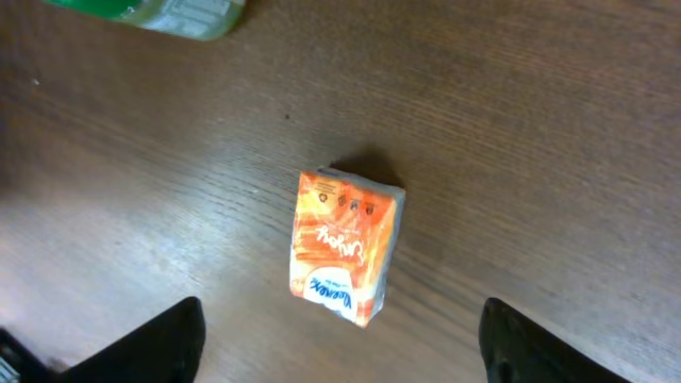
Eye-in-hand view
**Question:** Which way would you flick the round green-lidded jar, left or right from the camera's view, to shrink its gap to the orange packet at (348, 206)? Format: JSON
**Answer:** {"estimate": "right"}

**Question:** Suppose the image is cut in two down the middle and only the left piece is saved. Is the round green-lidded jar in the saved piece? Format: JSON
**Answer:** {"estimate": "yes"}

